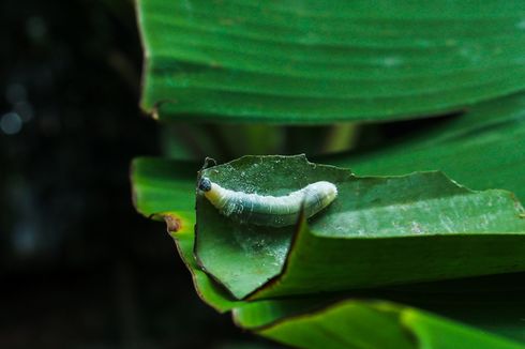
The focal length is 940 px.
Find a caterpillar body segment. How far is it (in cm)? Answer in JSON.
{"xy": [269, 203], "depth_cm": 29.8}
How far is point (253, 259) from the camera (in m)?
0.30
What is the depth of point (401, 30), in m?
0.41
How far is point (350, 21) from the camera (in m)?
0.41
